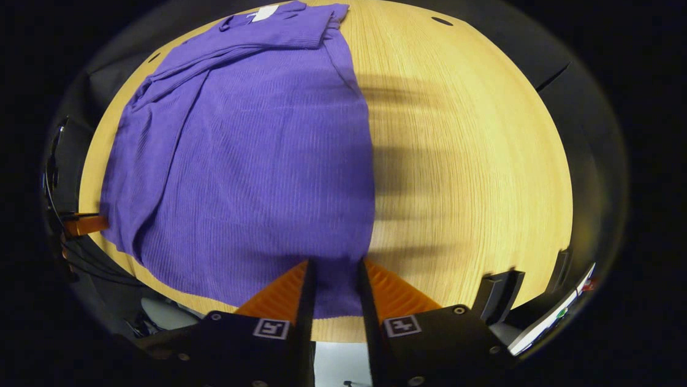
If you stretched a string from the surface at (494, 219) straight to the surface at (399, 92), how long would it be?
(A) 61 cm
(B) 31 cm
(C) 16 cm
C

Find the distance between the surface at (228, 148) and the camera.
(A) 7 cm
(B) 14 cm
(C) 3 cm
B

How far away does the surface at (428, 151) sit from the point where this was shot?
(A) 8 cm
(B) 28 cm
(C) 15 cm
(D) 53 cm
C

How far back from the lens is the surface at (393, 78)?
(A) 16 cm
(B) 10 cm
A

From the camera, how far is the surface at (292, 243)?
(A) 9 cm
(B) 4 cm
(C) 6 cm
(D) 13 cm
D

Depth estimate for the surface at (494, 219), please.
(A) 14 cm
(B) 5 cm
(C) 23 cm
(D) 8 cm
A

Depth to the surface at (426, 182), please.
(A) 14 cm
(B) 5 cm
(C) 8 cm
A

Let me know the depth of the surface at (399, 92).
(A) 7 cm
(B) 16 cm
B

